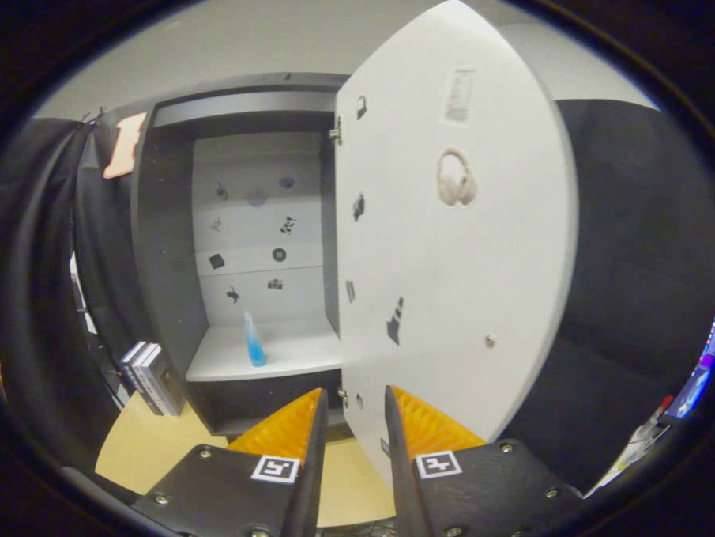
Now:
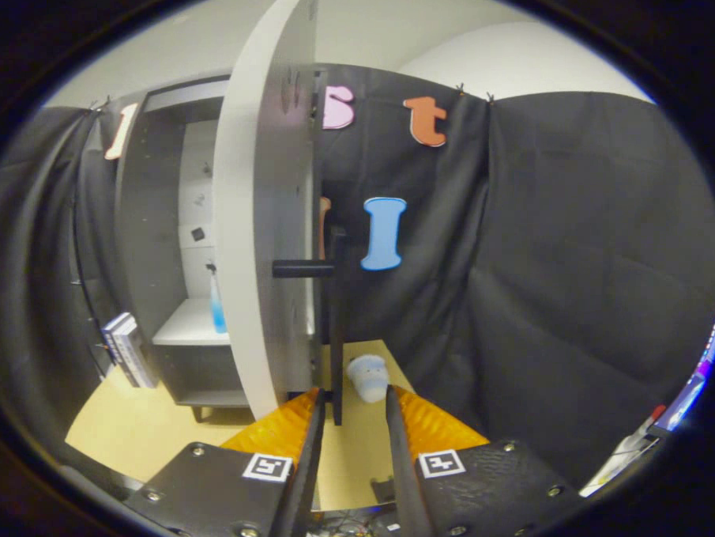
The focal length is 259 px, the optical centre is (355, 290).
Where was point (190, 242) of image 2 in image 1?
[208, 269]
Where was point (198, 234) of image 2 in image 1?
[217, 261]
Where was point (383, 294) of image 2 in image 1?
hidden
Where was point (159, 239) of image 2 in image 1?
[178, 266]
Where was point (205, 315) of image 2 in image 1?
[238, 347]
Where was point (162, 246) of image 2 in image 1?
[181, 273]
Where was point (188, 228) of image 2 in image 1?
[205, 254]
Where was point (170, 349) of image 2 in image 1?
[204, 384]
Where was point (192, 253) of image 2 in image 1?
[211, 281]
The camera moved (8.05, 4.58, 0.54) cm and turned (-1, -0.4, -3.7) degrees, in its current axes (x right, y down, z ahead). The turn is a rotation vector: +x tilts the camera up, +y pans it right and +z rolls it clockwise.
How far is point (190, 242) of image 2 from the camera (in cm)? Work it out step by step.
Match in image 1: (208, 269)
Lens distortion: too large to triangulate
Depth by eye ≈ 60.3 cm
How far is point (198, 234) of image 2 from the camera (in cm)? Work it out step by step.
Match in image 1: (217, 261)
Lens distortion: too large to triangulate
Depth by eye ≈ 60.3 cm
